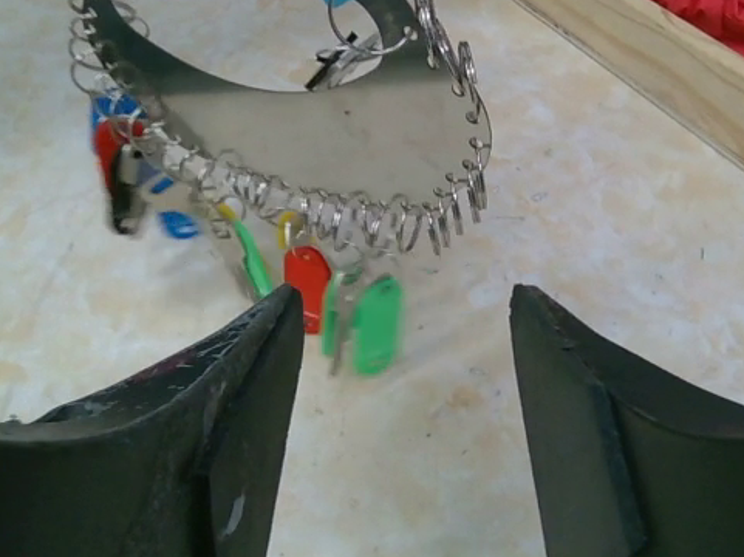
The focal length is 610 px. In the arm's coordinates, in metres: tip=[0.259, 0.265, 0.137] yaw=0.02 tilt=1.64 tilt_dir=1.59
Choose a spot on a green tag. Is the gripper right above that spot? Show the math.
Green tag: pixel (376, 324)
Where the gripper would land: (408, 489)
Offset right in the picture ≈ -0.015 m
Offset up in the picture ≈ 0.060 m
Picture right, in the arm's axes = (cos(yaw), sin(yaw)) = (cos(0.02), sin(0.02)) = (1.000, 0.020)
Picture up, in the arm's axes = (-sin(yaw), cos(yaw)) = (-0.020, 1.000)
Move = offset right * picture right + offset up * picture up = -0.015 * (1.000, 0.020) + 0.060 * (-0.020, 1.000) = (-0.016, 0.060) m
Target = tip + move = (0.259, 0.265) + (-0.016, 0.060) = (0.243, 0.325) m
Distance to move = sqrt((-0.016)^2 + 0.060^2) = 0.062 m
Lined up (within 0.02 m)? 0.062 >= 0.02, so no
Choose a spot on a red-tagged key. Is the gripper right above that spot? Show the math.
Red-tagged key: pixel (305, 266)
Where the gripper would land: (408, 489)
Offset right in the picture ≈ -0.045 m
Offset up in the picture ≈ 0.077 m
Picture right, in the arm's axes = (cos(yaw), sin(yaw)) = (cos(0.02), sin(0.02)) = (1.000, 0.020)
Picture up, in the arm's axes = (-sin(yaw), cos(yaw)) = (-0.020, 1.000)
Move = offset right * picture right + offset up * picture up = -0.045 * (1.000, 0.020) + 0.077 * (-0.020, 1.000) = (-0.047, 0.076) m
Target = tip + move = (0.259, 0.265) + (-0.047, 0.076) = (0.212, 0.341) m
Distance to move = sqrt((-0.047)^2 + 0.076^2) = 0.089 m
Lined up (within 0.02 m)? 0.089 >= 0.02, so no
